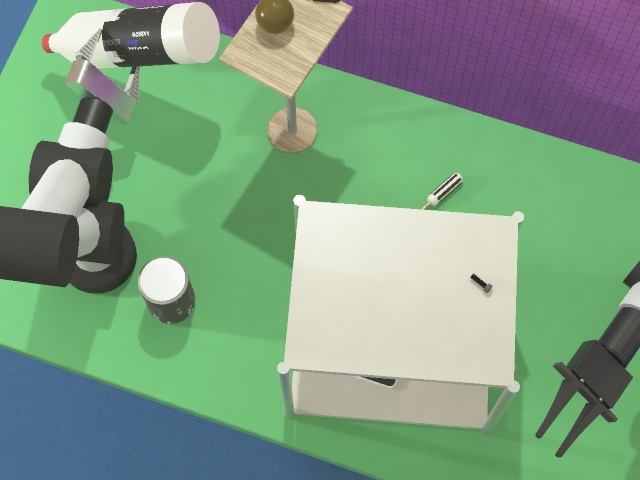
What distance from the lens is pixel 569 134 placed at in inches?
88.88

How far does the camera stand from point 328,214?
1.57 meters

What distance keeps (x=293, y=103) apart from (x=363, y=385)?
0.45m

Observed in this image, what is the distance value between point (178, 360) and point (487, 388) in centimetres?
46.8

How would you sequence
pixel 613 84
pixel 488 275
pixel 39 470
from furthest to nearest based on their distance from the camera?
pixel 39 470
pixel 613 84
pixel 488 275

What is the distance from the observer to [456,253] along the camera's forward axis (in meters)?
1.55

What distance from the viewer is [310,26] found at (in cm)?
163.3

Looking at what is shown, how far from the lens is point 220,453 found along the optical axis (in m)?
2.48

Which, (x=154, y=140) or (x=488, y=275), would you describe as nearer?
(x=488, y=275)

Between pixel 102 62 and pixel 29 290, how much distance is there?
14.59 inches

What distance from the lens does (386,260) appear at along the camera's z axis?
1550 mm

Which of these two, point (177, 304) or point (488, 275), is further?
point (177, 304)

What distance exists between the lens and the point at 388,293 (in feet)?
5.03

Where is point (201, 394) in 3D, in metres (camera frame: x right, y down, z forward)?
(-0.178, 0.232, 1.773)

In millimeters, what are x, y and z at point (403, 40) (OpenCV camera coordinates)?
(152, -364, 2150)

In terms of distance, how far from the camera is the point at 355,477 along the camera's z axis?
246.0 cm

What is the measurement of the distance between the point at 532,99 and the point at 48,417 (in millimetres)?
1205
